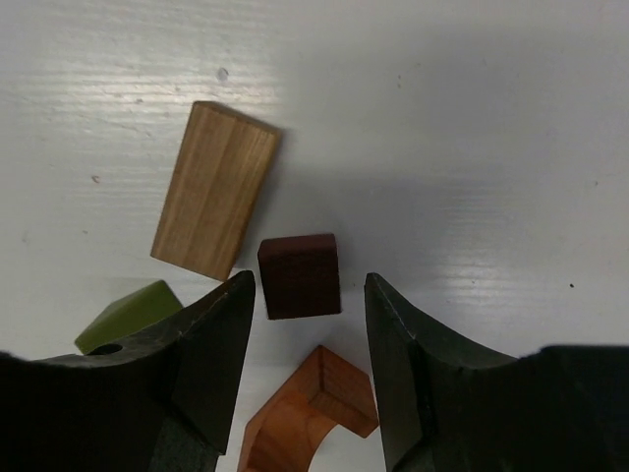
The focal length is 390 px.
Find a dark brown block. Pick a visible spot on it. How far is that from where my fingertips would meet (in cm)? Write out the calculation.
Where the fingertips would meet: pixel (308, 282), depth ≈ 14.9 cm
Dark brown block: pixel (300, 265), depth ≈ 13.7 cm
Ahead = object depth - fingertip depth = 13.7 - 14.9 = -1.2 cm
Right of the fingertips ≈ -0.2 cm
Down from the fingertips ≈ -0.8 cm
Total distance = √(ahead² + right² + down²) = √((-1.2)² + (-0.2)² + (-0.8)²) = 1.5 cm
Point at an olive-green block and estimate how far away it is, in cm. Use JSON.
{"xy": [153, 302], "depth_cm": 15.8}
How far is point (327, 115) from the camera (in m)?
0.141
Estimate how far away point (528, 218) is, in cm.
15.6
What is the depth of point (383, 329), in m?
0.103
